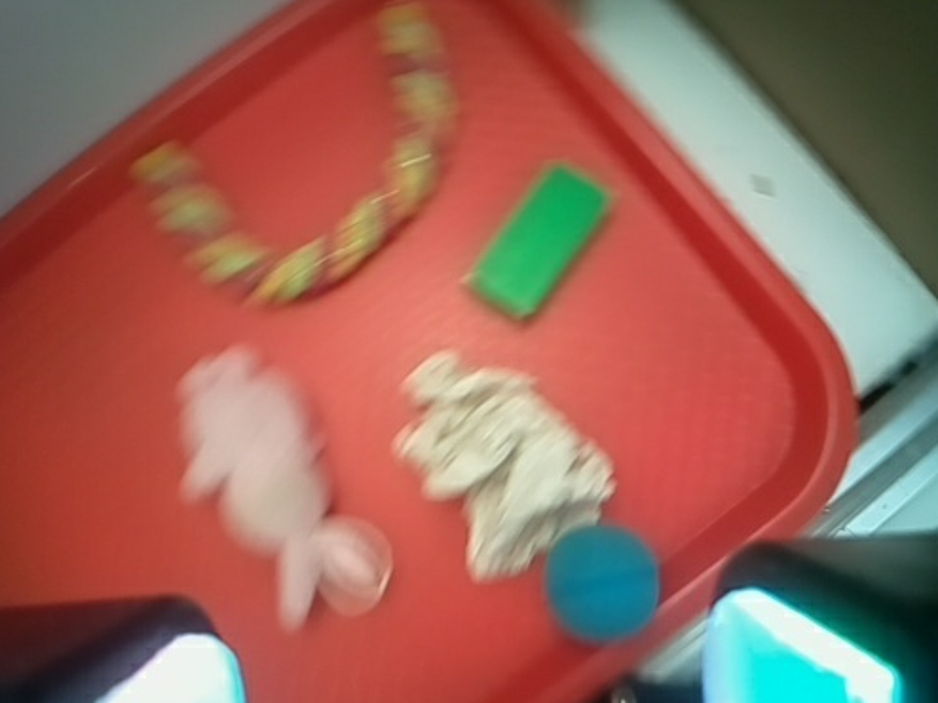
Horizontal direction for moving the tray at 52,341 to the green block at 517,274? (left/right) Right.
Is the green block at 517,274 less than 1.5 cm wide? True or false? False.
